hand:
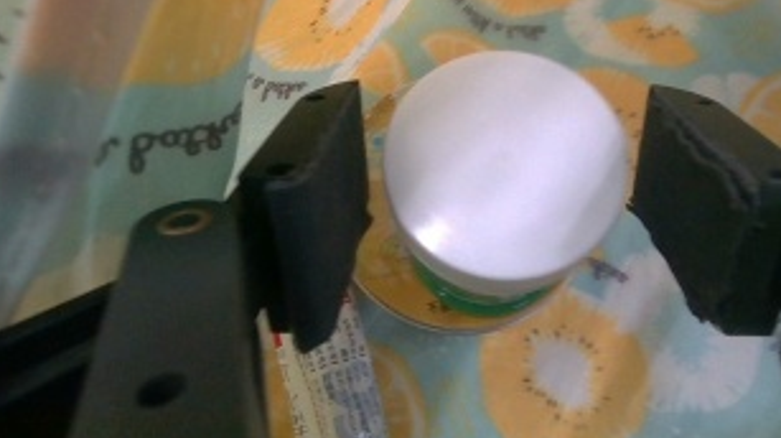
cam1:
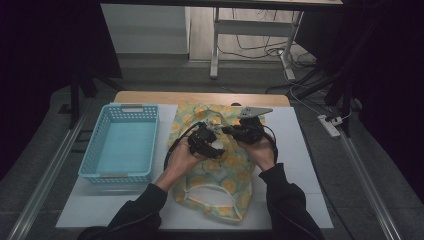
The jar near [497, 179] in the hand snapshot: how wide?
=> approximately 37 mm
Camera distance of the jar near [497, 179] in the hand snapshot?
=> approximately 81 mm
